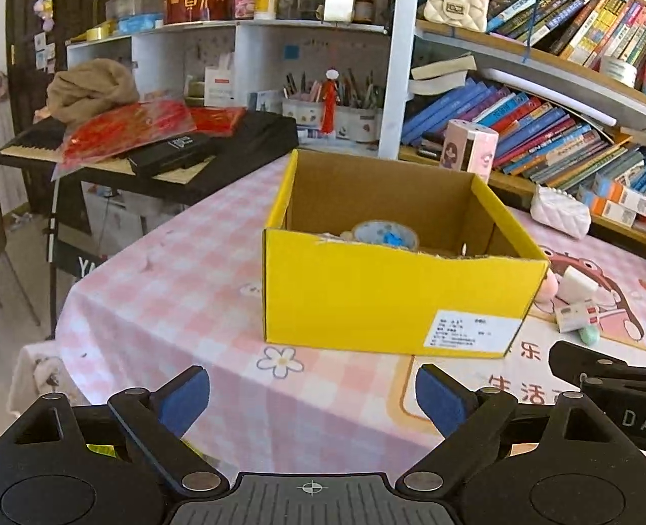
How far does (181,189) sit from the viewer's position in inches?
24.50

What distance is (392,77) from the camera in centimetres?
68.1

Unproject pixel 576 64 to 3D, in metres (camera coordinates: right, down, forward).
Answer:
(0.496, -0.391, 0.537)

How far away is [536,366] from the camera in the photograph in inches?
13.32

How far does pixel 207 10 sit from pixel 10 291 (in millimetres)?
1552

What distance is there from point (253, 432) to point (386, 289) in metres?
0.187

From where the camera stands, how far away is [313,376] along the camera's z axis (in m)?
0.311

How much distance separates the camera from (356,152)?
34.40 inches

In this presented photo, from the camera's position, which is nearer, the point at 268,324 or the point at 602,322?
the point at 268,324

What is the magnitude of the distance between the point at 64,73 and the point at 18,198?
1707 mm

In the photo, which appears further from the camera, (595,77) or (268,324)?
(595,77)

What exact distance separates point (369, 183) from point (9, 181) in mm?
2580

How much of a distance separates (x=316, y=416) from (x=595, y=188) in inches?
30.01

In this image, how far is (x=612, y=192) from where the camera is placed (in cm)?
62.5

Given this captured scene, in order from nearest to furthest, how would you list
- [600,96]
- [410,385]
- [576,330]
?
[410,385] < [576,330] < [600,96]

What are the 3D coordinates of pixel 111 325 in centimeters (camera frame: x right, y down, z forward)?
(-23.0, 6.7, 36.0)

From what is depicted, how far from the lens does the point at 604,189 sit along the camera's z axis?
632 millimetres

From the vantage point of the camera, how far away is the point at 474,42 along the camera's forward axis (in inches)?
26.60

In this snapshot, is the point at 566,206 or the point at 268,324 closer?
the point at 268,324

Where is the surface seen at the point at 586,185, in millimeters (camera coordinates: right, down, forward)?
(593, -178, 683)

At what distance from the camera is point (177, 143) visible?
659 millimetres

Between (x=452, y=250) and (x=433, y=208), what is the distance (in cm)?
7.3

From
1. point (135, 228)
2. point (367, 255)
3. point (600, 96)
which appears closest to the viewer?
point (367, 255)
